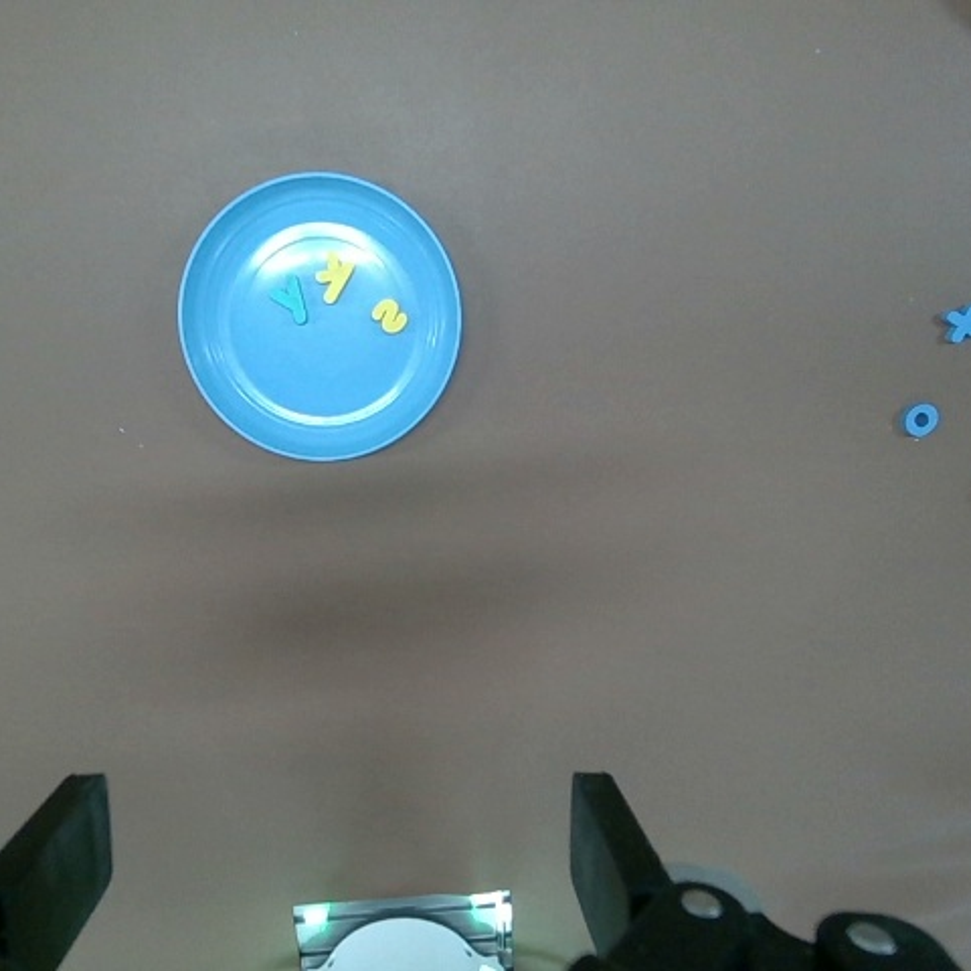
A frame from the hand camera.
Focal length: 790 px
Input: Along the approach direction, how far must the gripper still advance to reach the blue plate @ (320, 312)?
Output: Around 413 mm to go.
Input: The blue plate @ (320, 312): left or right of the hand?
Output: Left, that's it.
